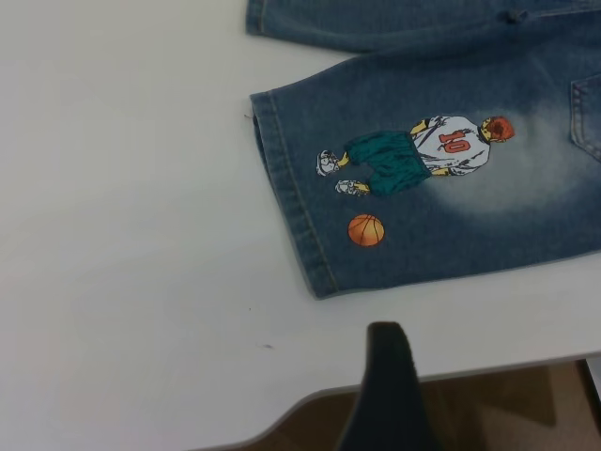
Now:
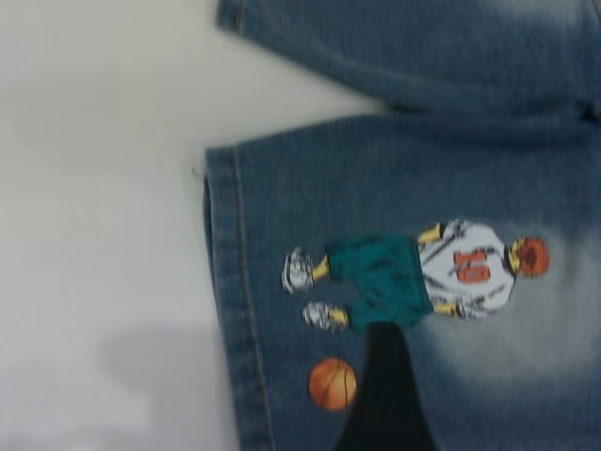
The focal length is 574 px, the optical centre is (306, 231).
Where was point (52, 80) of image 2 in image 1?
[142, 100]
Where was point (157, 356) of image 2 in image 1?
[231, 233]
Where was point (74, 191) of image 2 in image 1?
[165, 154]
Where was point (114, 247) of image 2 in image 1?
[194, 180]
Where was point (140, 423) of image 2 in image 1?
[228, 269]
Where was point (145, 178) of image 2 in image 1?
[206, 141]
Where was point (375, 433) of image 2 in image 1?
on the gripper
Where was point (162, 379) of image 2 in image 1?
[237, 244]
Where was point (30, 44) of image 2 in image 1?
[126, 85]
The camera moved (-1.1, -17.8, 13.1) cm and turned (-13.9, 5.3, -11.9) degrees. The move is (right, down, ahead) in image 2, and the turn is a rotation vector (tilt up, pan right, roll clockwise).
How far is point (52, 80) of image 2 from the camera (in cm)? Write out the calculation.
Same point in image 1: (142, 100)
Lens distortion: small
With the camera's turn undone = (142, 100) rotated by (13.9, -5.3, 11.9) degrees = (114, -107)
Disparity in y = -107 - 80 = -187 px
Pixels from centre = -107 - 231 = -338 px
Depth = (focal length · move down - pixels from centre · move ahead) / disparity = (574 · (-17.8) - (-338) · 13.1) / (-187) = (-10217.2 - (-4427.8)) / (-187) = -5789.4 / (-187) = 31.0 cm
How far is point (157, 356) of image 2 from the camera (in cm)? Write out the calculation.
Same point in image 1: (231, 233)
Lens distortion: small
With the camera's turn undone = (231, 233) rotated by (13.9, -5.3, 11.9) degrees = (189, 69)
Disparity in y = 69 - 356 = -287 px
Pixels from centre = 69 - 231 = -162 px
Depth = (focal length · move down - pixels from centre · move ahead) / disparity = (574 · (-17.8) - (-162) · 13.1) / (-287) = (-10217.2 - (-2122.2)) / (-287) = -8095 / (-287) = 28.2 cm
